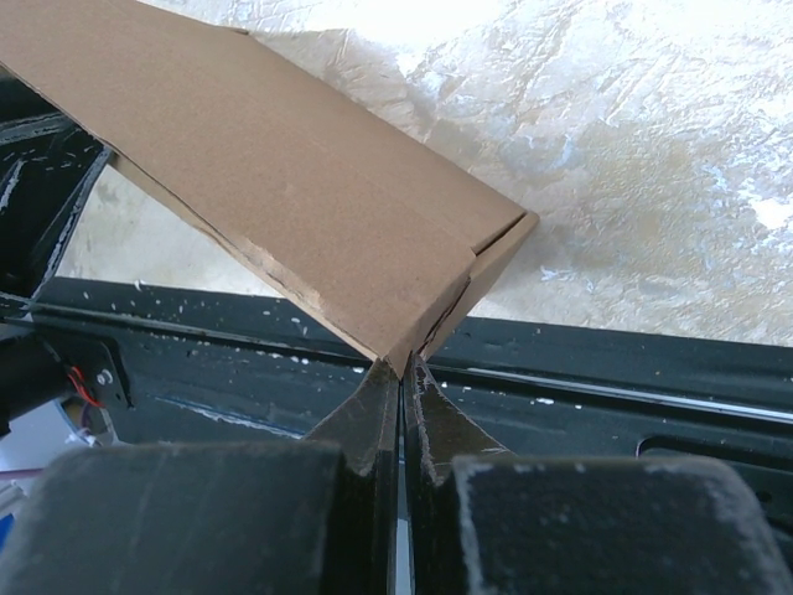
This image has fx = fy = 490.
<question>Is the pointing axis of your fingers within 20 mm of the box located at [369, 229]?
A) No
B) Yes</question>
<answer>A)</answer>
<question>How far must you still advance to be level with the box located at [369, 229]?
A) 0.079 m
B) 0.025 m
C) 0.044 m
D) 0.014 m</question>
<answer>B)</answer>
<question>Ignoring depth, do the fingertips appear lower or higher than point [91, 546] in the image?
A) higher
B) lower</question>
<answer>A)</answer>
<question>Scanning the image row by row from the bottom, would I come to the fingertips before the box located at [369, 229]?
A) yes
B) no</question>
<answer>A)</answer>
